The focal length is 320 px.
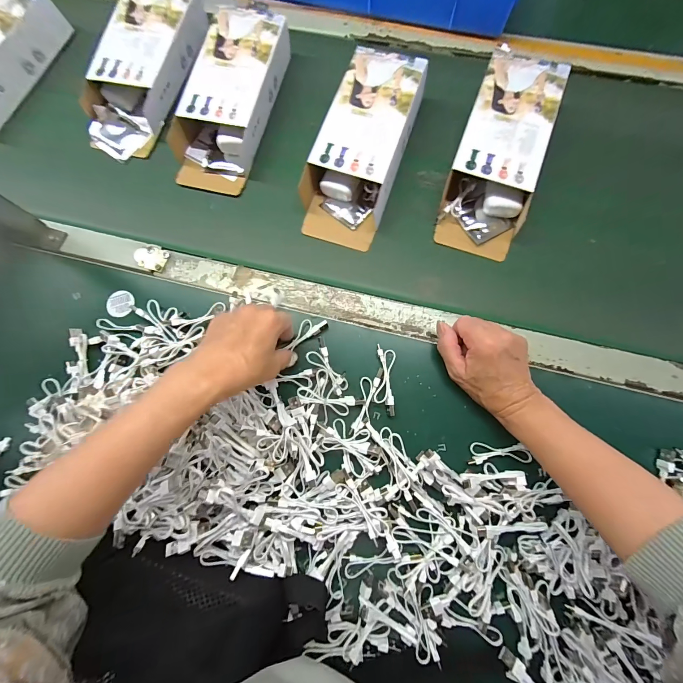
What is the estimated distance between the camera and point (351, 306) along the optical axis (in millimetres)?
403

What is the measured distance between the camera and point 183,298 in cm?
40.7

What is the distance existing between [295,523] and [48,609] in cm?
18.3

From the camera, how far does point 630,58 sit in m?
0.463

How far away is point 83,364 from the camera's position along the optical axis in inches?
15.07

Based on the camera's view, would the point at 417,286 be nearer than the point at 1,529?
No

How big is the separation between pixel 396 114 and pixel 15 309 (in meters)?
0.550

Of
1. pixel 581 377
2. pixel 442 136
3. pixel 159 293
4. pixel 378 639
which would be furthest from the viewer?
pixel 442 136

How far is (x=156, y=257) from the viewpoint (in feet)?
1.387

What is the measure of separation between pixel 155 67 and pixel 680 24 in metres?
0.821

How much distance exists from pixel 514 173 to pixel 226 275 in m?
0.371

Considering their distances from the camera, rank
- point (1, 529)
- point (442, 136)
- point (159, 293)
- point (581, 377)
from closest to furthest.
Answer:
point (1, 529)
point (581, 377)
point (159, 293)
point (442, 136)

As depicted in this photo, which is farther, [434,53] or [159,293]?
[434,53]

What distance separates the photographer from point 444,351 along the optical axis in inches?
13.94

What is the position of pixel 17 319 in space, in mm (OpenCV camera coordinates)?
(-424, -29, 422)

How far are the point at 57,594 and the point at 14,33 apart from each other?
2.319 feet

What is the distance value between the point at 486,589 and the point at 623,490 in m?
0.160

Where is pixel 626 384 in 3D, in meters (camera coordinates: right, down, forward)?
(0.323, 0.049, 0.366)

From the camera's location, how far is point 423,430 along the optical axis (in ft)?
1.190

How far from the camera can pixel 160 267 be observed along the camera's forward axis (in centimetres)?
42.1

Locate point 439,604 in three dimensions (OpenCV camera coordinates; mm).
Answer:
(95, 255, 313)

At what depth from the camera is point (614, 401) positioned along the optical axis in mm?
357

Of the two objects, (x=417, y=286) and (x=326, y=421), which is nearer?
(x=326, y=421)
